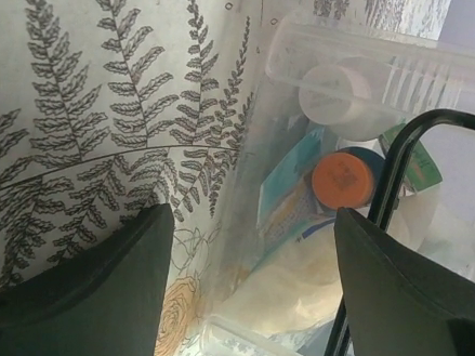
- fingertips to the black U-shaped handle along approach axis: 13 millimeters.
